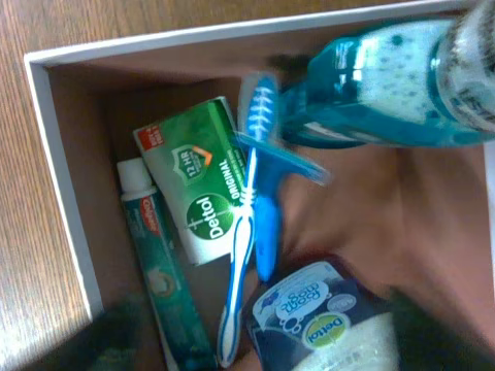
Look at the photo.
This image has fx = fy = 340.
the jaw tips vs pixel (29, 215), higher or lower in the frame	lower
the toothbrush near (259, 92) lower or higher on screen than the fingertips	higher
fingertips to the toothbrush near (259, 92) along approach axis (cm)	10
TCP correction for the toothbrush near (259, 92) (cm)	right by 0; up by 4
